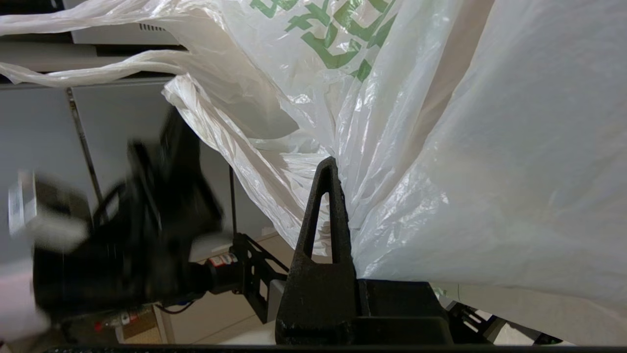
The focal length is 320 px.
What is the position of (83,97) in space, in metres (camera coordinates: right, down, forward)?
(-0.555, -0.191, 0.757)

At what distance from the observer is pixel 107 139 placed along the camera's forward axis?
0.82 meters

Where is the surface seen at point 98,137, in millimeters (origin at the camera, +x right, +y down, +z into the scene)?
(-553, -102, 810)

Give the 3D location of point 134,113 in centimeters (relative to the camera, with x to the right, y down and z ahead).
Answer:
(-47.3, -16.7, 83.4)

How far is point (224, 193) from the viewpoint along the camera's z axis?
1079 mm

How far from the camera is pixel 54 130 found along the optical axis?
754 millimetres

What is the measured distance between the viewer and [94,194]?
2.816ft

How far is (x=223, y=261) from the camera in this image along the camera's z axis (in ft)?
2.36

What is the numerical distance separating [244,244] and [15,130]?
57.6cm

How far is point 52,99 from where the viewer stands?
0.73 m

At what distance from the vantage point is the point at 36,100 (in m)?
0.71

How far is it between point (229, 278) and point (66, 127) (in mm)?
539

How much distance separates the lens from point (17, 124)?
2.340ft

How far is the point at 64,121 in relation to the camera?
75.7cm
